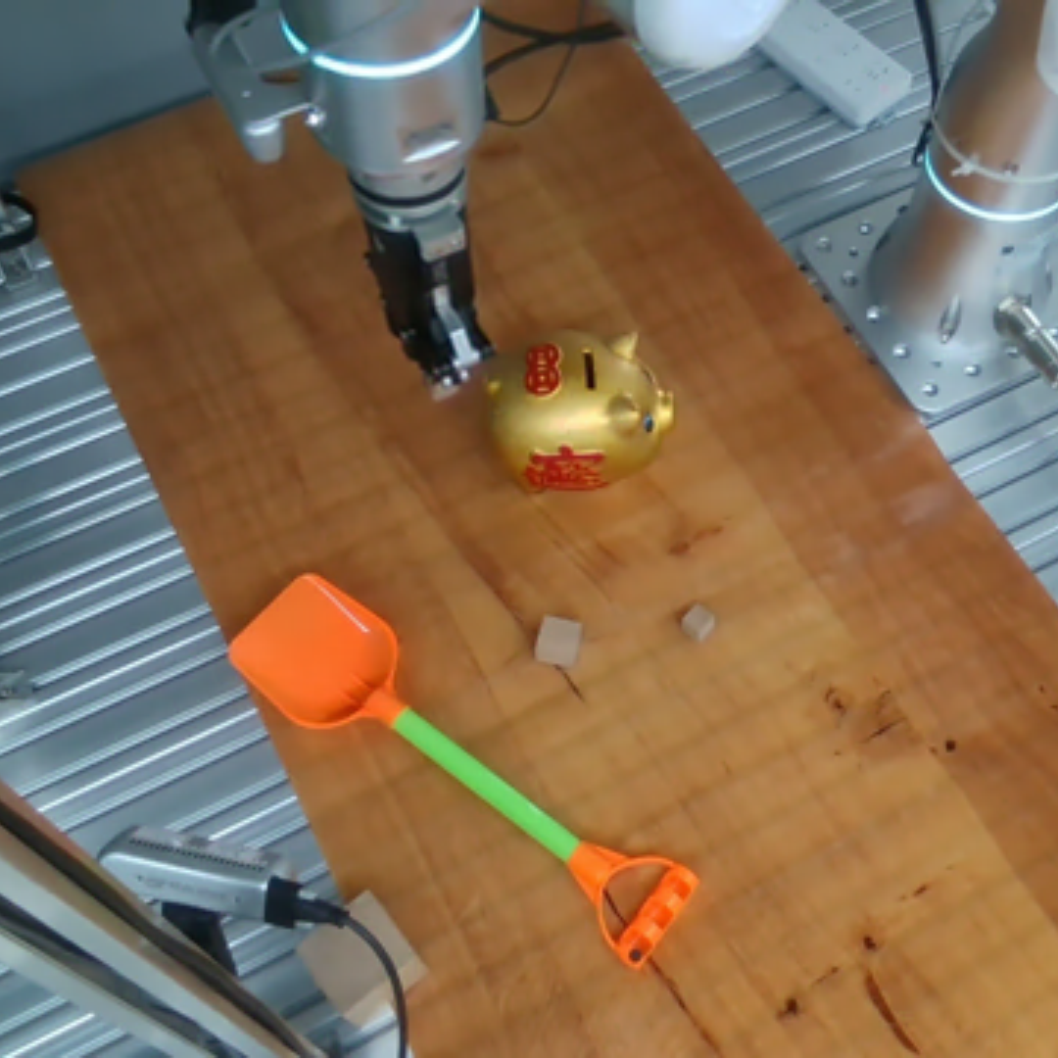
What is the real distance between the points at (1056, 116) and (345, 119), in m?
0.538
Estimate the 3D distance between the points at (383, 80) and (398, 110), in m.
0.020
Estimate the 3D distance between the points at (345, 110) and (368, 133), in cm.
1.7
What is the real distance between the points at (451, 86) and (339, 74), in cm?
5.7
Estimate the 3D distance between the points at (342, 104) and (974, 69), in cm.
51.0
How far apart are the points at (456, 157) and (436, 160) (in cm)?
1.4
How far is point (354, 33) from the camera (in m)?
0.659
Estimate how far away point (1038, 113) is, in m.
0.983
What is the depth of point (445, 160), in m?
0.743
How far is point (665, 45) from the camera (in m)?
0.642
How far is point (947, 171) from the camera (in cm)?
107.6
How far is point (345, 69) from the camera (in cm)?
69.2
